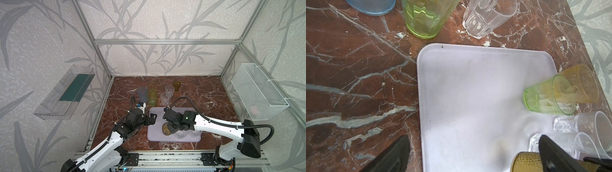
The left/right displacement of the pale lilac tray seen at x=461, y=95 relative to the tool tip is 24 millimetres left.
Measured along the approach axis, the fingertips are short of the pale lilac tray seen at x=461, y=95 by 124 millimetres.
